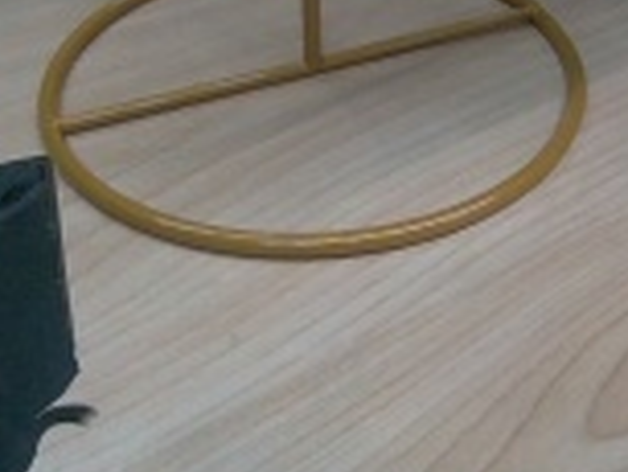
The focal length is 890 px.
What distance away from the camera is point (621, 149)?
0.24 metres

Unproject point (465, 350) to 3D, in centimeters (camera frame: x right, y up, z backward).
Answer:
(3.3, -2.4, -19.0)

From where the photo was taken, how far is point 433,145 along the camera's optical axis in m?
0.24

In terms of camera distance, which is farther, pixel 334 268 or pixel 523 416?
pixel 334 268

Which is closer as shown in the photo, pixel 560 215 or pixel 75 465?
pixel 75 465

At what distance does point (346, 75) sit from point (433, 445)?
13.1 cm

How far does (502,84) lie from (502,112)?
0.049ft

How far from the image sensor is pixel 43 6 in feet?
1.02

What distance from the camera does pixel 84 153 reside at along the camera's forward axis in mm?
247

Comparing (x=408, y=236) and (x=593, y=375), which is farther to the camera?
(x=408, y=236)

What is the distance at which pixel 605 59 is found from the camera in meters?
0.27

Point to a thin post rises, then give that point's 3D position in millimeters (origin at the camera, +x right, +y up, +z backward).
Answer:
[309,100], at (-1, 40, -262)

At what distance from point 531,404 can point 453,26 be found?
0.14 m

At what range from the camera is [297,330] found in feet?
0.65

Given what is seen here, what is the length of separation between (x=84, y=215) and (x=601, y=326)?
0.13 meters

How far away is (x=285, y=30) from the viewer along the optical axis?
291mm

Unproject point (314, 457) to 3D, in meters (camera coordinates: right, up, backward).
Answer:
(0.001, -0.042, -0.174)

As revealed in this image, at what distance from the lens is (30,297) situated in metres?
0.09
